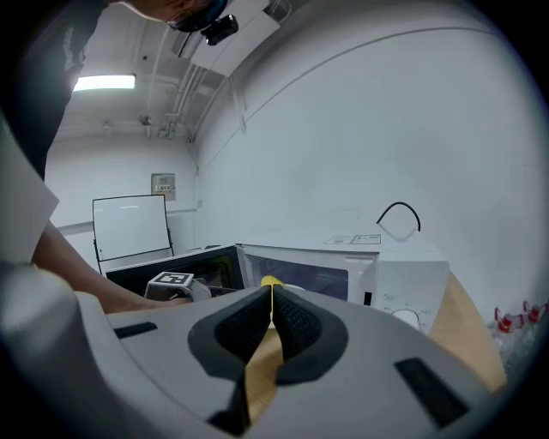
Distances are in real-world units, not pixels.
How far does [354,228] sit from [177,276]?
0.730 metres

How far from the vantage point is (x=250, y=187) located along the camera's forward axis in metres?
1.139

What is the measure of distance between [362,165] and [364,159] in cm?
3.7

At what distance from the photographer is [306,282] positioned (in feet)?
1.441

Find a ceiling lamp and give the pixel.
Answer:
(104,83)

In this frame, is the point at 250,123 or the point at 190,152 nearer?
the point at 250,123

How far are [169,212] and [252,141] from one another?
6.134ft

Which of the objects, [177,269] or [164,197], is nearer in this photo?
[177,269]

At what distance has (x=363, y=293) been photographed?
0.142 meters

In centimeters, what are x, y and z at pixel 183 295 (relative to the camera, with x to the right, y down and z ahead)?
(-13.9, 11.3, 15.5)

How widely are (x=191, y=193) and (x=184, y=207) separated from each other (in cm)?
30.1

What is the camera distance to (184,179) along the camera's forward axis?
204.3cm

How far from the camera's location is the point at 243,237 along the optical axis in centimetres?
130.2

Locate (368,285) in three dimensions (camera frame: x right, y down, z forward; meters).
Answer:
(0.121, 0.084, 0.136)

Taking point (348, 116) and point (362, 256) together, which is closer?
point (362, 256)

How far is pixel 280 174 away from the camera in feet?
2.924

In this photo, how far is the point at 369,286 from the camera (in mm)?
135

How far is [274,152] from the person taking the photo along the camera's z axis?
90.9 centimetres
